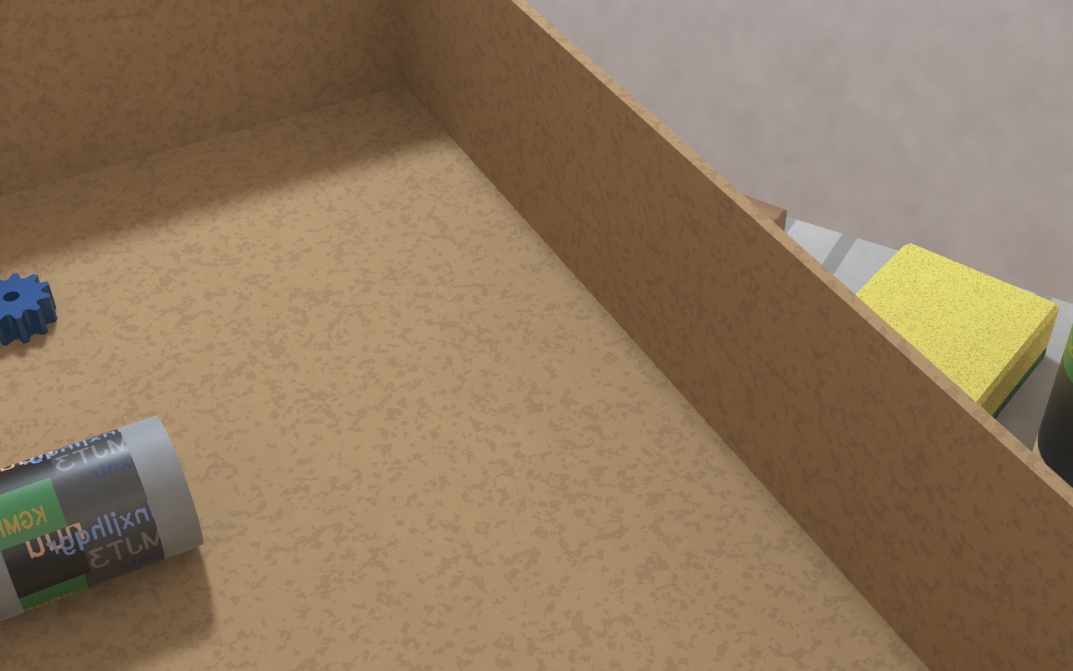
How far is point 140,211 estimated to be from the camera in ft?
2.354

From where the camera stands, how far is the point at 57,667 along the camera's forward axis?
0.507 m

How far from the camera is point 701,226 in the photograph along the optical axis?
548mm

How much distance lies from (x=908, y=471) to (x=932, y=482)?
0.012 meters

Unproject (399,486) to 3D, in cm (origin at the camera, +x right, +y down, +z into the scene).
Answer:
(-5.6, 6.1, 57.2)

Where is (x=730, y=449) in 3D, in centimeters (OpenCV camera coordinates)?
(8.1, 4.8, 58.6)

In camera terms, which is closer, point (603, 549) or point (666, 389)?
point (603, 549)

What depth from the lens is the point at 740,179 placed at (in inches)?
44.88

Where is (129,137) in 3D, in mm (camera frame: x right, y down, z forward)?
(-215, -105, 744)

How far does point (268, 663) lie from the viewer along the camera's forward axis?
0.507m

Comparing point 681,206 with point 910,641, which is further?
point 681,206

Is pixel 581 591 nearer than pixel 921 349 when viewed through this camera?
Yes

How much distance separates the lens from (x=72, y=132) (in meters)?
0.727

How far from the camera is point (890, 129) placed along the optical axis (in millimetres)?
1016

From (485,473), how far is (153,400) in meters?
0.152

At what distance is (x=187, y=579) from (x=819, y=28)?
2.174 feet

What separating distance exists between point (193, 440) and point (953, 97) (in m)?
0.608

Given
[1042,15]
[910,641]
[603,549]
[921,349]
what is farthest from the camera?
[1042,15]

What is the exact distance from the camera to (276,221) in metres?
0.711

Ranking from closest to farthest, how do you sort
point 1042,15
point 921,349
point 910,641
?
point 910,641, point 921,349, point 1042,15

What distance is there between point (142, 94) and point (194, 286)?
0.127 meters

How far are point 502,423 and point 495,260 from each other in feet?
0.372

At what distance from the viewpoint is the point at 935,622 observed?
489 mm
